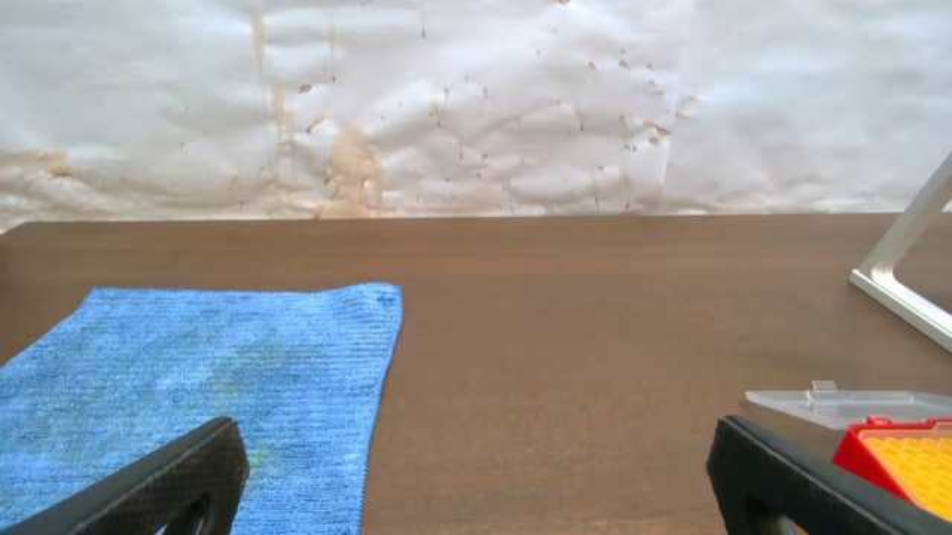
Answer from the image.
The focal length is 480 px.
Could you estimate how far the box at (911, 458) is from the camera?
Roughly 23.0 cm
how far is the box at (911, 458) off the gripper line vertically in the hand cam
Down: 10.9 cm
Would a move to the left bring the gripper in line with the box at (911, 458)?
No
